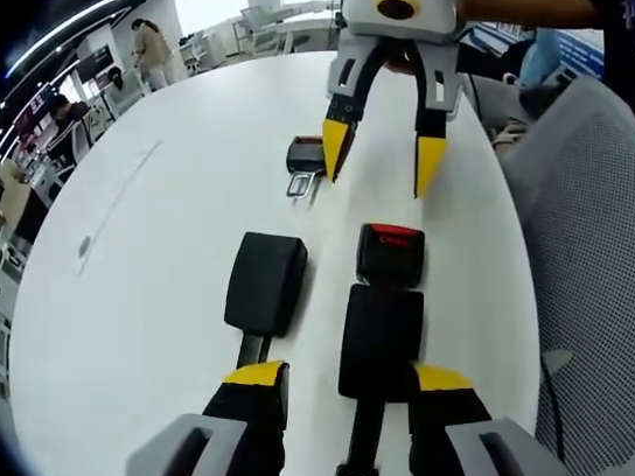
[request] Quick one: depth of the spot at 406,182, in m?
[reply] I'd say 0.239 m.
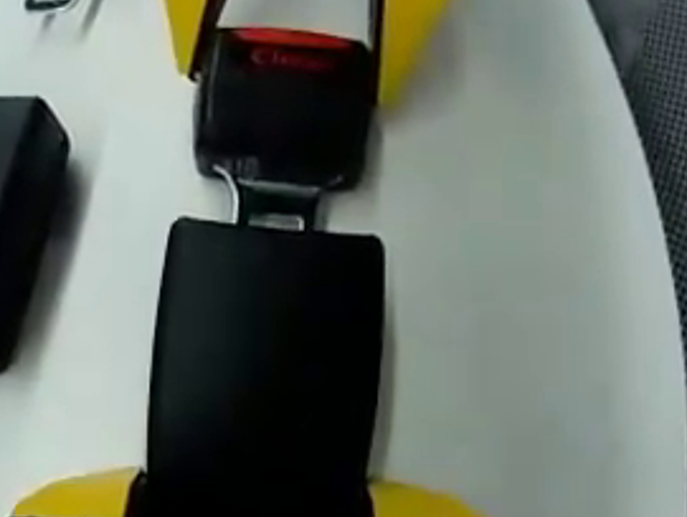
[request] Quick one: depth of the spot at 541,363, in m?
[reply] I'd say 0.155 m.
